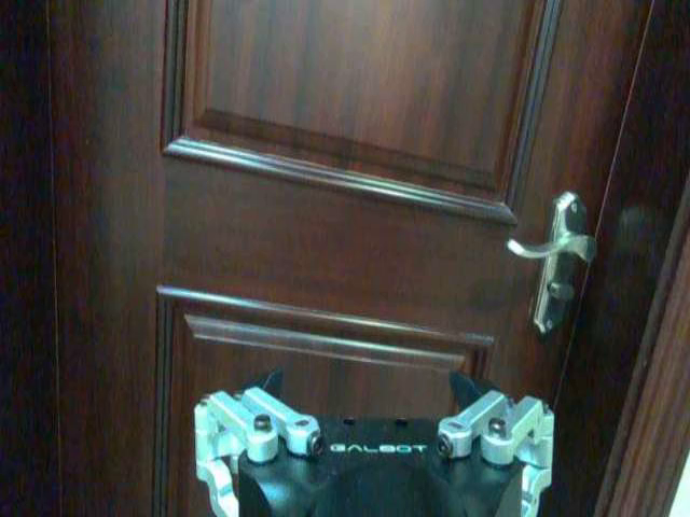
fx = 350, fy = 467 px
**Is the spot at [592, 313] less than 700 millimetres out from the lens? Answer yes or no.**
yes

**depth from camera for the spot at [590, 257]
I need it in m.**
0.407 metres

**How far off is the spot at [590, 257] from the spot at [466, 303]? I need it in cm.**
14.5 centimetres

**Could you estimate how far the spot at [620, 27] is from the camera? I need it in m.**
0.411 metres

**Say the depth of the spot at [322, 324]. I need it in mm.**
442 millimetres

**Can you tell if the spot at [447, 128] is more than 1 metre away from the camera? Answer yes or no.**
no

